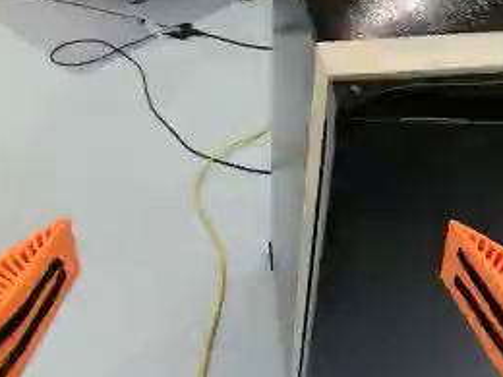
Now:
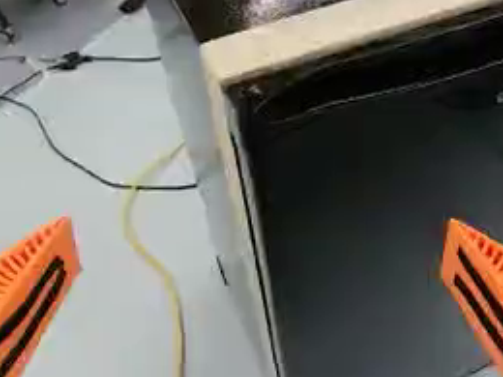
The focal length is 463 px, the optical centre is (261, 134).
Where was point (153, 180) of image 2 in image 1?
[231, 157]
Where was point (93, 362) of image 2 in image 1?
[139, 300]
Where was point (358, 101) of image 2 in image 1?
[444, 123]
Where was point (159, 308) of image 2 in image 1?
[207, 272]
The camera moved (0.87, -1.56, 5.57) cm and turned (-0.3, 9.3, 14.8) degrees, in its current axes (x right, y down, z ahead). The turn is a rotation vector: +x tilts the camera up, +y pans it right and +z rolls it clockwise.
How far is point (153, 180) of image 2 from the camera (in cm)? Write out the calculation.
Same point in image 1: (231, 157)
Lens distortion: small
Corrected for the turn = (231, 157) rotated by (0.3, -9.3, -14.8) degrees = (162, 172)
Parallax in x = 162 − 153 = 9 px, too small to triangulate
Depth by eye ≈ 132.4 cm
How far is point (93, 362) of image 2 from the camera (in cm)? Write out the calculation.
Same point in image 1: (139, 300)
Lens distortion: small
Corrected for the turn = (139, 300) rotated by (0.3, -9.3, -14.8) degrees = (105, 342)
Parallax in y = 342 − 362 = -20 px
Pixels from centre = 342 − 134 = 208 px
Depth = (focal length × move down − pixels from centre × move ahead) / parallax = (463 × (-1.56) − 208 × 5.57) / (-20) = (-722.28 − 1158.56) / (-20) = -1880.84 / (-20) = 94.0 cm
